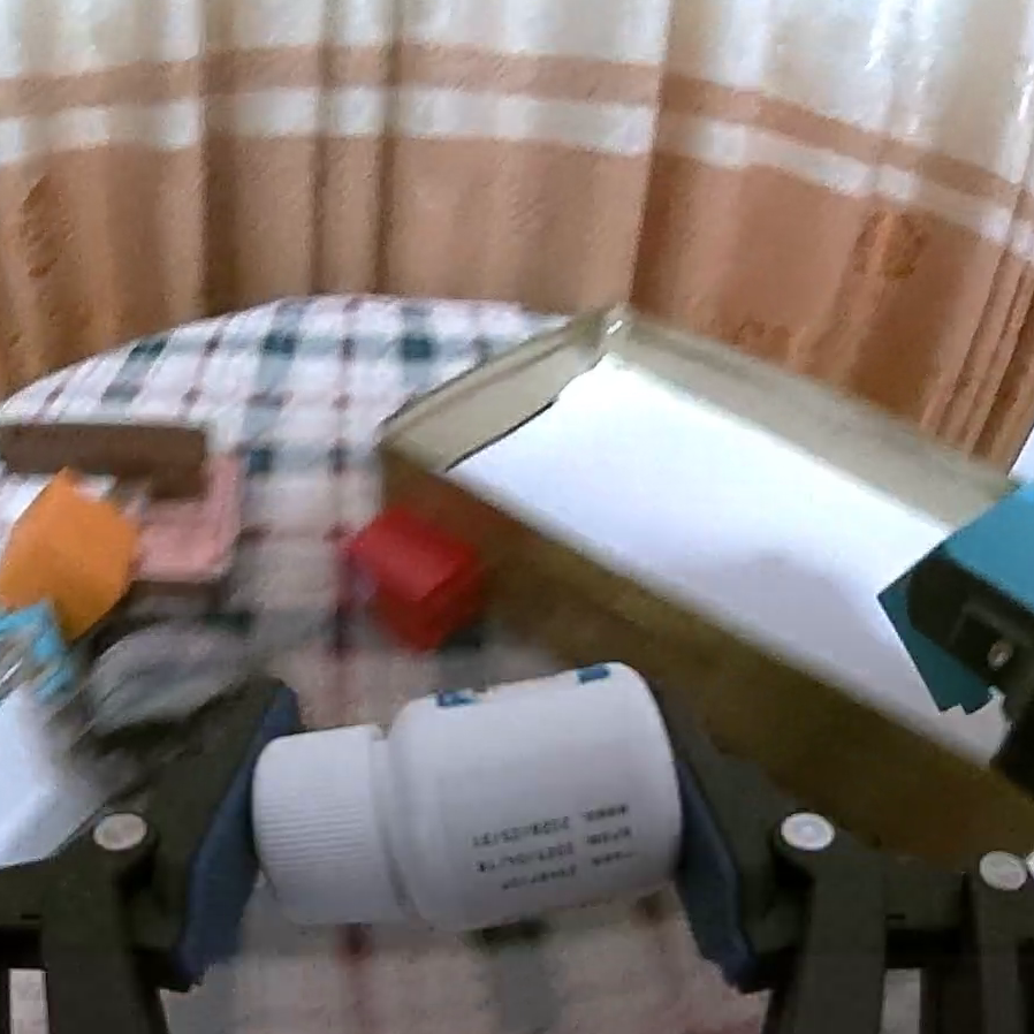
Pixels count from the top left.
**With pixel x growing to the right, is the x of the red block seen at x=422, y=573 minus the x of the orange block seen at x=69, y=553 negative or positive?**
positive

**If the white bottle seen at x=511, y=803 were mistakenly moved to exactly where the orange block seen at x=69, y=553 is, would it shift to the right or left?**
left

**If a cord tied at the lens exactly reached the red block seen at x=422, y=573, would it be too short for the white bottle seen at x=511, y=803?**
no

